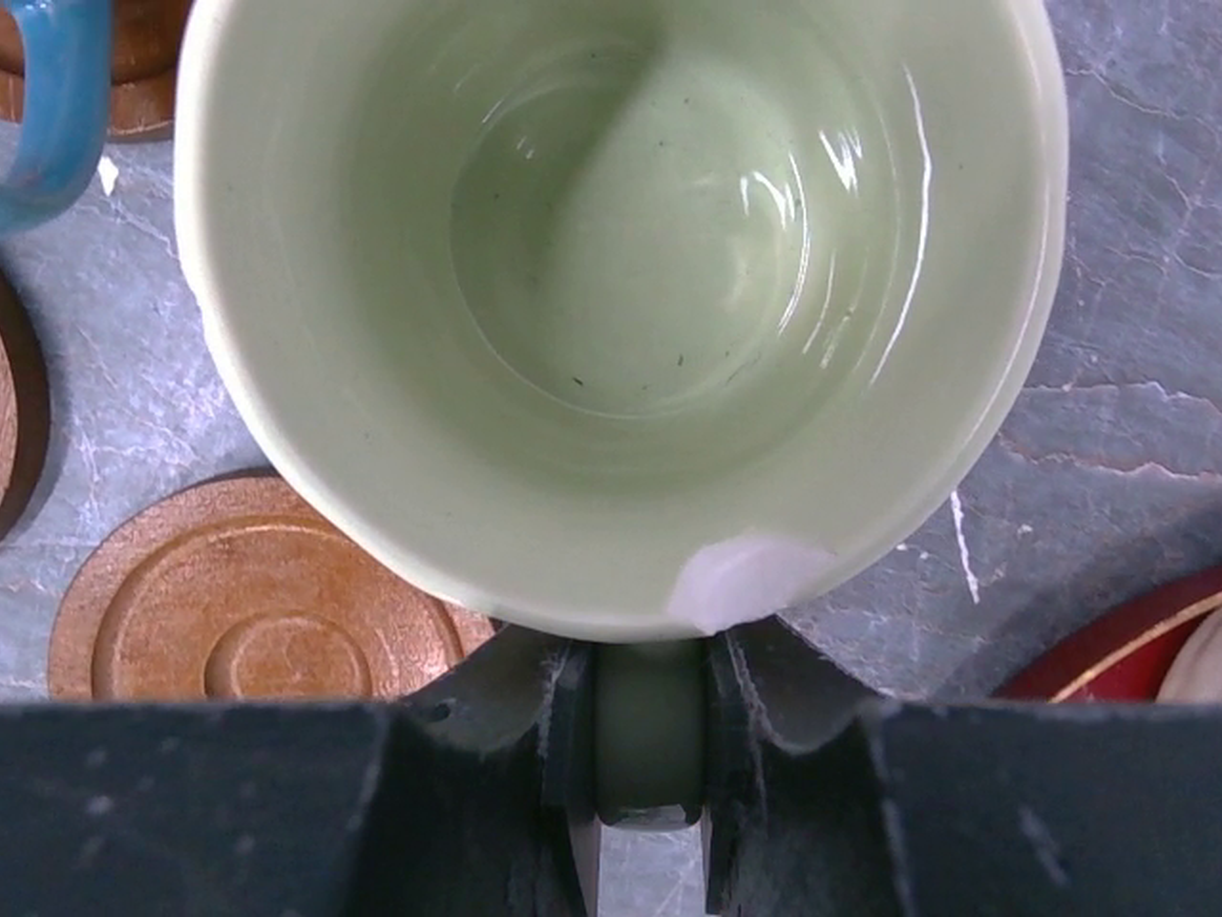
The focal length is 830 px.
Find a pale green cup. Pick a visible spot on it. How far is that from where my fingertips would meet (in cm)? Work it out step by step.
Where the fingertips would meet: at (651, 554), depth: about 15.0 cm
Pale green cup: at (621, 249), depth: about 14.8 cm
Forward = object depth - fingertip depth = 14.8 - 15.0 = -0.2 cm
Right of the fingertips: about -0.5 cm
Down from the fingertips: about -5.5 cm
Straight-line distance = sqrt(forward^2 + right^2 + down^2) = sqrt((-0.2)^2 + (-0.5)^2 + (-5.5)^2) = 5.5 cm
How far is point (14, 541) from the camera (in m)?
0.203
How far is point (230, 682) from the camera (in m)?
0.207
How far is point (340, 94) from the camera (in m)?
0.097
